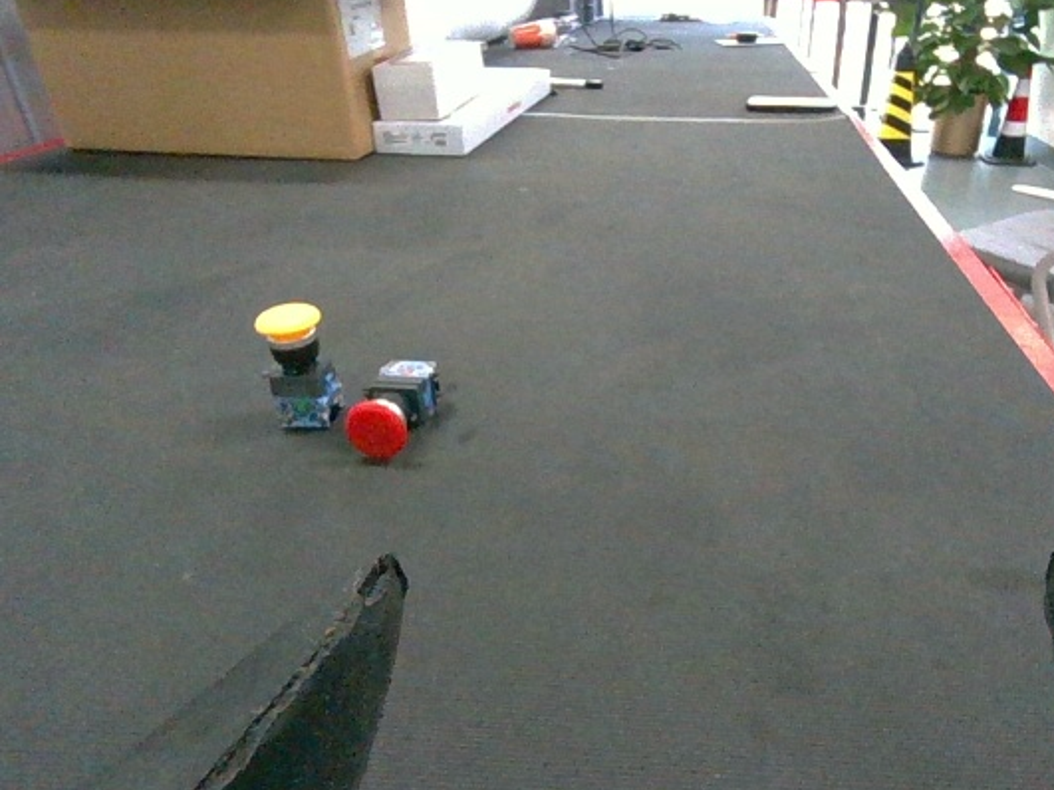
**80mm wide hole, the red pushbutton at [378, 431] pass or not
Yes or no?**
yes

